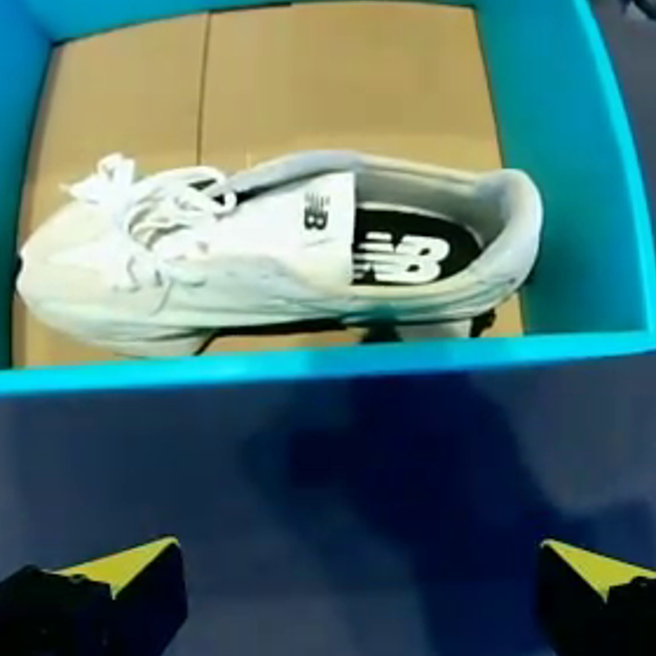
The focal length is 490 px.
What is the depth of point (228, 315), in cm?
22.2
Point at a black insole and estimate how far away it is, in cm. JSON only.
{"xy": [404, 249], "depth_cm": 26.3}
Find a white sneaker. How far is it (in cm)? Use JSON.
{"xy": [305, 240], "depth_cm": 20.1}
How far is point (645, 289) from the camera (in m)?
0.179
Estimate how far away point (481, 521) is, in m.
0.310
